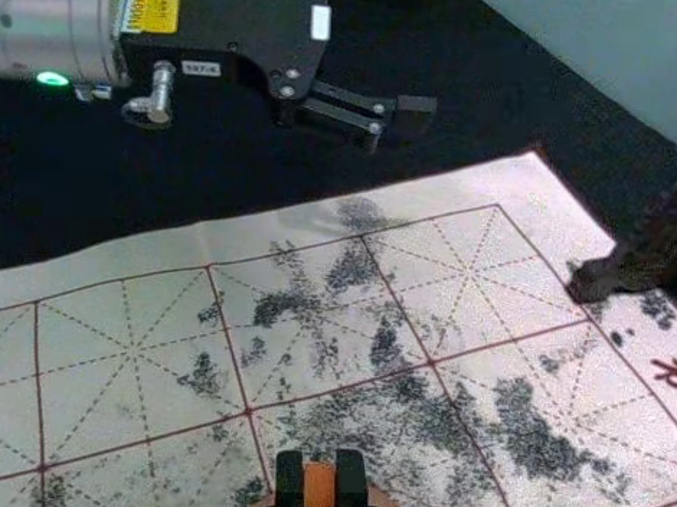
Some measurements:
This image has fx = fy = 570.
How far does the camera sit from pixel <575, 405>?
0.285 meters.
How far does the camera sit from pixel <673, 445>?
0.272 meters.
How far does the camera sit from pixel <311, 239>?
0.356 meters.
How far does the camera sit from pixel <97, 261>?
0.331 meters.
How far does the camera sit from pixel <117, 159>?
0.398 meters.
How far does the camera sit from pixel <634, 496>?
0.254 meters.
